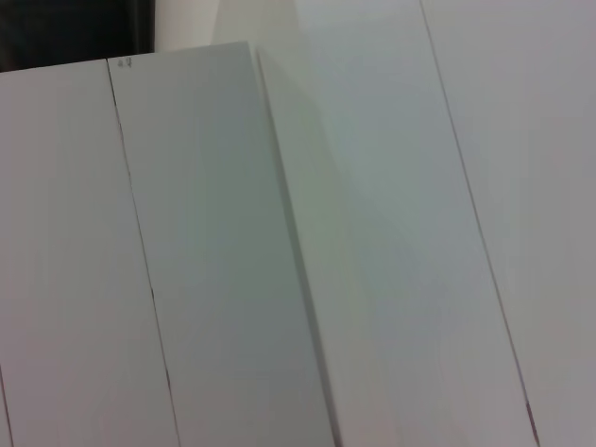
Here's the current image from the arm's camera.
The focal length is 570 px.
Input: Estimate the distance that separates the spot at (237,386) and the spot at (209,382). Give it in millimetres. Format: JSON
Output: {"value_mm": 68}
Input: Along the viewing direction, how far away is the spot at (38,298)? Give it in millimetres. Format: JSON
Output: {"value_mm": 1381}
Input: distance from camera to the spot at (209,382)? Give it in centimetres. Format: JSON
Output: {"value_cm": 136.4}
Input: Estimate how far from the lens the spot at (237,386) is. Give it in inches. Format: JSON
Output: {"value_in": 53.8}
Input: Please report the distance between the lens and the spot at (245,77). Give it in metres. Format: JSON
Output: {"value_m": 1.516}
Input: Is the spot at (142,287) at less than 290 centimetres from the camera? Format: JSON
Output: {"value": true}
